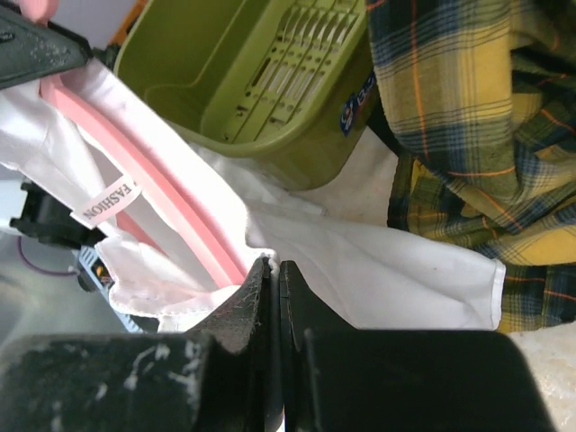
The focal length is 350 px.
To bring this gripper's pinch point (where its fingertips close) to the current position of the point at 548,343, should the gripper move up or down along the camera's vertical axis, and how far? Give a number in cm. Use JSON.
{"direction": "down", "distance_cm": 9.5}

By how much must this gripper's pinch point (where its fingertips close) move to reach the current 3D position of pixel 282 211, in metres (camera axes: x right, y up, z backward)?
(-0.003, 0.030, -0.281)

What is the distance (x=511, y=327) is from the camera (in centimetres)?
31.8

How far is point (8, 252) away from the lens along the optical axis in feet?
2.170

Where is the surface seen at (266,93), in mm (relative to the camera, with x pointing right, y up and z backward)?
(-30, 180, -504)

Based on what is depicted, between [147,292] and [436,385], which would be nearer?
[436,385]

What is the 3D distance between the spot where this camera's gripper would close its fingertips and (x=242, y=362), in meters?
0.105

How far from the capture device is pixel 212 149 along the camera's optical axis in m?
0.318

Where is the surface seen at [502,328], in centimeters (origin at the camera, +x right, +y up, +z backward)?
(19.8, -10.1, -32.2)

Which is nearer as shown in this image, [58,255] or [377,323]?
[377,323]

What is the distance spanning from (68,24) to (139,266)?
2.011 ft

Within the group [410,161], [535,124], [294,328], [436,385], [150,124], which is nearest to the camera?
[436,385]

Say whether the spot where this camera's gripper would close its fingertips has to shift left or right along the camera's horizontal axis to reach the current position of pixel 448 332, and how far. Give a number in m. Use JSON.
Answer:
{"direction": "right", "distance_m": 0.020}

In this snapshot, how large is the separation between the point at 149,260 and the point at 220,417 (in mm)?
202

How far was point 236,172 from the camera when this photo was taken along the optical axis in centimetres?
49.0

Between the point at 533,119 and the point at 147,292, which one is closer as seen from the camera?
the point at 147,292

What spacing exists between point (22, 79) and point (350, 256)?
0.283 metres

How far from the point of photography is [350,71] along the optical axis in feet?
1.052

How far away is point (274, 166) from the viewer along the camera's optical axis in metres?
0.347

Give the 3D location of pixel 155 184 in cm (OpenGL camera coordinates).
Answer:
(-6.9, 1.8, -18.3)

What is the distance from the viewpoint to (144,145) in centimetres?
20.0

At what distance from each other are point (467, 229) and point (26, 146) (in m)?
0.370

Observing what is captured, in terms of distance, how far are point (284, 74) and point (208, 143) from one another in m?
0.239

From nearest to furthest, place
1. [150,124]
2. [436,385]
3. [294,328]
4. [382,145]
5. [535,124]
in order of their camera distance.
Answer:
[436,385], [294,328], [150,124], [535,124], [382,145]

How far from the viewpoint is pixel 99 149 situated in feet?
0.712

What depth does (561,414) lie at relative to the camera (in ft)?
1.003

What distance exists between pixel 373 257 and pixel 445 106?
0.160m
